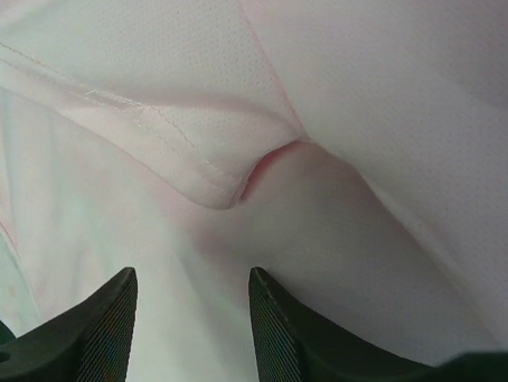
[INFO] range to the pink cloth at [194, 114] from gripper tips: 0.055 m
